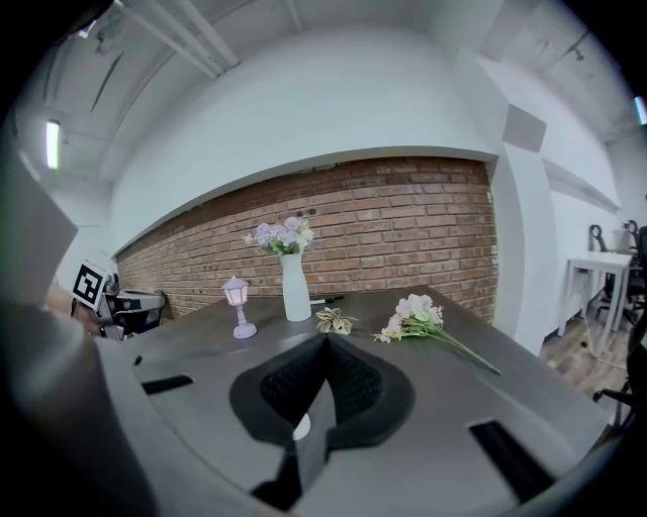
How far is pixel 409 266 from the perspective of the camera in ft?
2.33

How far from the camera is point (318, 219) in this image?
2.539 ft

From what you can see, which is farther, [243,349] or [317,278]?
[317,278]

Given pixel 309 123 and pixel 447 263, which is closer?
pixel 309 123

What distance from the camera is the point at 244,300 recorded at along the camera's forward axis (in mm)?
423

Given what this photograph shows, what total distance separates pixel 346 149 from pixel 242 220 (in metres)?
0.71

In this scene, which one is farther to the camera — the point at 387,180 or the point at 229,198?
the point at 229,198

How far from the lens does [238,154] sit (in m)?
0.69

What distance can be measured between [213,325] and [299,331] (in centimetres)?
36.0

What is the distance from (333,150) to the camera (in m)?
0.60

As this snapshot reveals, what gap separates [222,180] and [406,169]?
1.01 meters

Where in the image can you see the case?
(302, 427)

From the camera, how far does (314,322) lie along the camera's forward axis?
0.49 metres

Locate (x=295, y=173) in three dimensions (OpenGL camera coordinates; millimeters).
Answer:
(-175, 491, -775)

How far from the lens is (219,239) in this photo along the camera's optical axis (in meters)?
0.90

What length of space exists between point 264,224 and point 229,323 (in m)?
0.40

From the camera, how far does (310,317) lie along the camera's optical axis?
20.83 inches

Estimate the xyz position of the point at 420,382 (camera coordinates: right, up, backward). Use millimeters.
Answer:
(158, -207, -193)
